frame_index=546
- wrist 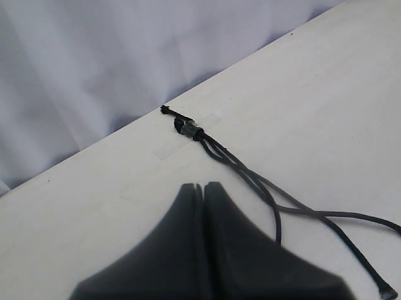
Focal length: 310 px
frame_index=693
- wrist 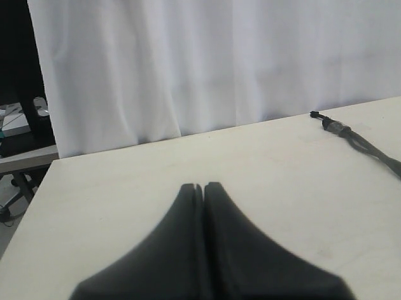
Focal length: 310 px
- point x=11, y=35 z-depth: 648 mm
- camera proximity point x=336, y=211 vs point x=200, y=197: Point x=200, y=197
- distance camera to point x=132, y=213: 479 mm
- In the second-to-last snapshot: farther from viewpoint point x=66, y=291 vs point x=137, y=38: Point x=137, y=38
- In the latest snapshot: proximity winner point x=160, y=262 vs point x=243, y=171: Point x=160, y=262
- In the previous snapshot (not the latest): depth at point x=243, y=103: 620 mm
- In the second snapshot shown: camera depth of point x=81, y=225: 467 mm
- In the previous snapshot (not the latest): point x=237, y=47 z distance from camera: 714 mm
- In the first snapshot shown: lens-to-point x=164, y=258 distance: 68 mm
